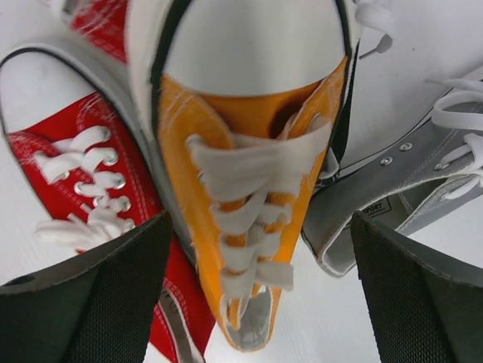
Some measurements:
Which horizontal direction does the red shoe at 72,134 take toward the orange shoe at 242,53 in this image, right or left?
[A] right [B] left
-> A
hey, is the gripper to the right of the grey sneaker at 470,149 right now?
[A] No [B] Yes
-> A
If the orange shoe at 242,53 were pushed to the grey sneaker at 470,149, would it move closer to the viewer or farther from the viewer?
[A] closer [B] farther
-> B
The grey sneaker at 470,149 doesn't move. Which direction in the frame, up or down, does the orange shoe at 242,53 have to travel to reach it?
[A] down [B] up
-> A
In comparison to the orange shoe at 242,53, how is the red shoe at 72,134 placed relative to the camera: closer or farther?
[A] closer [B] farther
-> B
